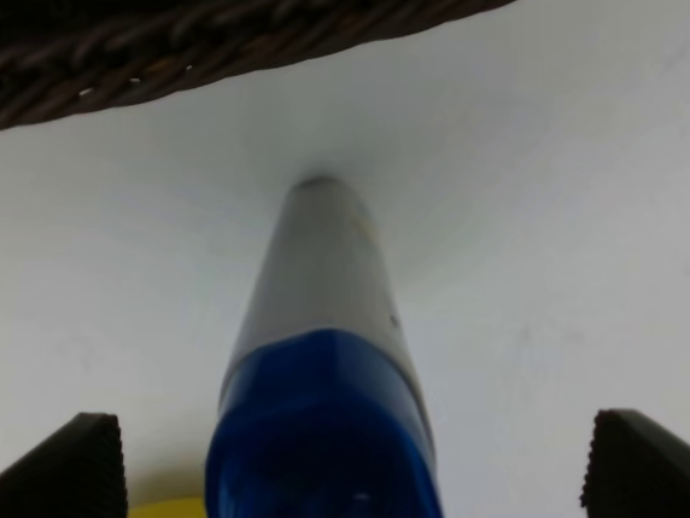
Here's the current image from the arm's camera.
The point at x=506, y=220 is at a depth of 26.4 cm.
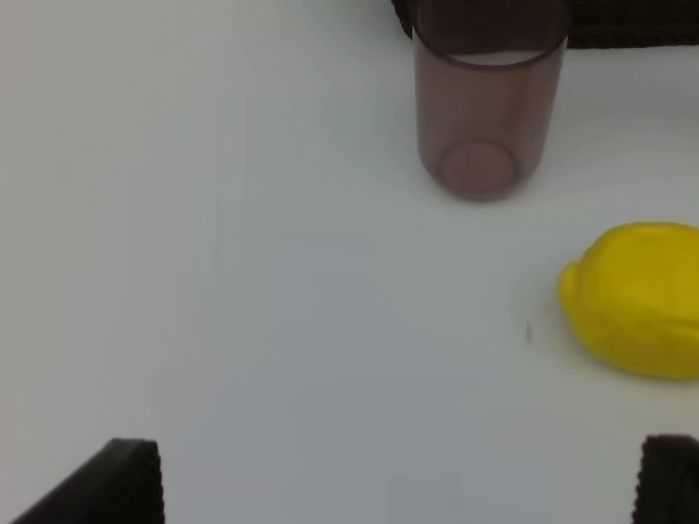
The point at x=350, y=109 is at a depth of 48.7 cm.
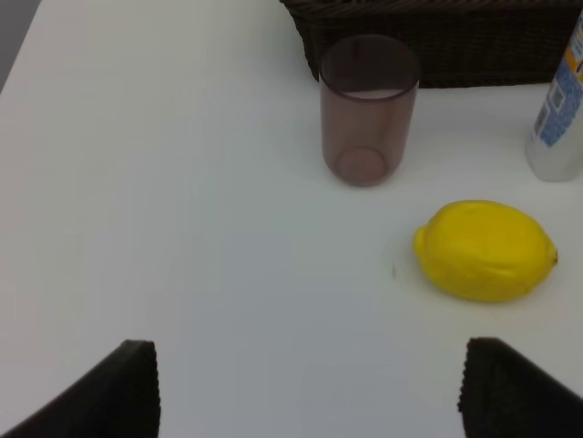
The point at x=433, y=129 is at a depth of 48.5 cm.
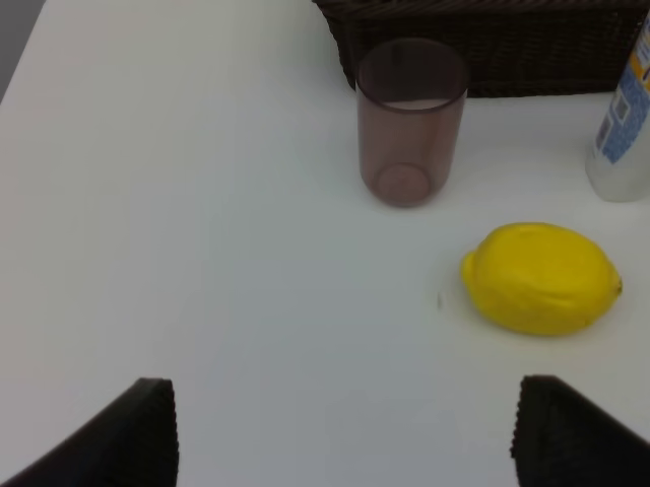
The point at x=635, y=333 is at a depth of 37.7 cm.
